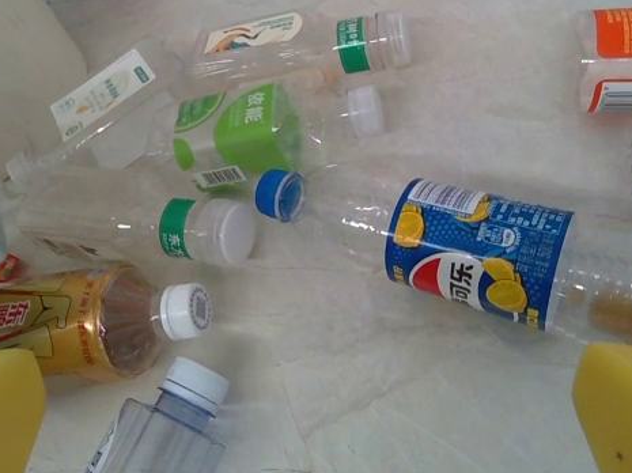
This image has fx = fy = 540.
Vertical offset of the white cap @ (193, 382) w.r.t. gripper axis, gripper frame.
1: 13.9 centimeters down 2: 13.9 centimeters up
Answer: 1
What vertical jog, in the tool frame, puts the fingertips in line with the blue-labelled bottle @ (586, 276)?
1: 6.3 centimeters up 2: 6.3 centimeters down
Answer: 2
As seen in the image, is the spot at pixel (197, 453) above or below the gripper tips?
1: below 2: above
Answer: 1
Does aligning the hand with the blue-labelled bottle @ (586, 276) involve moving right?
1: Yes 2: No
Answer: 1
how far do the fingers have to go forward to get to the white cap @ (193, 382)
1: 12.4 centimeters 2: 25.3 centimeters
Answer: 1
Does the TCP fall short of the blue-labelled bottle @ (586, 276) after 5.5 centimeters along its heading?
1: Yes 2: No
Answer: 1
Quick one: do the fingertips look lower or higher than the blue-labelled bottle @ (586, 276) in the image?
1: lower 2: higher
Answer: 1
